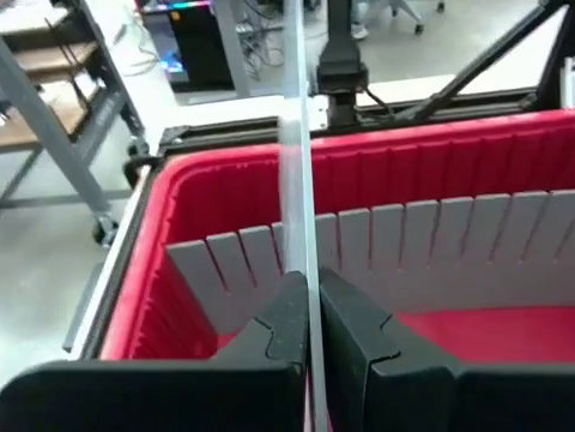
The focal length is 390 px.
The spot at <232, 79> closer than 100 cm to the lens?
No.
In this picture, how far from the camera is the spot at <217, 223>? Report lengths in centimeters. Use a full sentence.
The z-distance from the camera to the spot at <217, 223> is 46.2 cm.
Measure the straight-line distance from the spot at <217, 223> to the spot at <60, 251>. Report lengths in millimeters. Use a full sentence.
The distance of the spot at <217, 223> from the spot at <60, 251> is about 1664 mm.
